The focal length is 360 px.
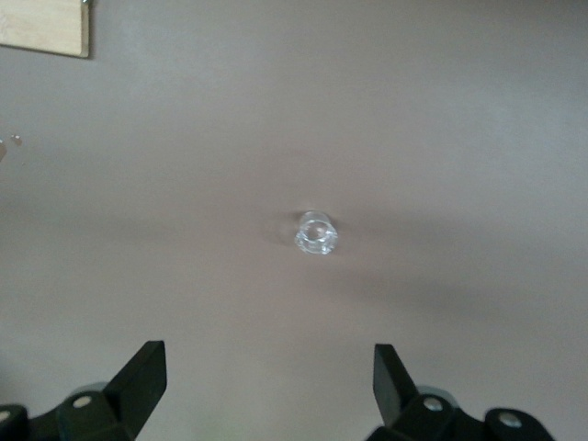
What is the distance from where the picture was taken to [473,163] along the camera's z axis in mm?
477

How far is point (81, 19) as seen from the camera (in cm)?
42.0

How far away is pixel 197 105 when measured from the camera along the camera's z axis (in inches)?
18.10

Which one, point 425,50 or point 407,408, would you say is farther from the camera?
point 425,50

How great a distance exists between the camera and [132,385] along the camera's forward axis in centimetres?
11.9

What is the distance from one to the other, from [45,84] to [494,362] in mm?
760

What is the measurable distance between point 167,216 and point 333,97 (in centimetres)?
27.7

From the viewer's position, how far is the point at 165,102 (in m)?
0.459

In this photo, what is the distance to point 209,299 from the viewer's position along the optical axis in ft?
1.747

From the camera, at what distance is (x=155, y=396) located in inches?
5.49

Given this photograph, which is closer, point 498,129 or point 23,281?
point 498,129

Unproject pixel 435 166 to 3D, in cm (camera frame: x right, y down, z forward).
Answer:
(18.7, -7.5, 47.8)

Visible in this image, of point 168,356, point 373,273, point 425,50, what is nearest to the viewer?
point 425,50

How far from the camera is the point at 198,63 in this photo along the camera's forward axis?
446 millimetres

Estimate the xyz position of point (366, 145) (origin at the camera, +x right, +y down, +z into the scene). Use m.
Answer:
(0.093, -0.102, 0.472)

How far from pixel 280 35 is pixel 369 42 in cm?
11.1

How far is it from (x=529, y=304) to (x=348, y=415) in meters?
0.335

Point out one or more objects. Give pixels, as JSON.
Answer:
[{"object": "glass", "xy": [316, 231]}]
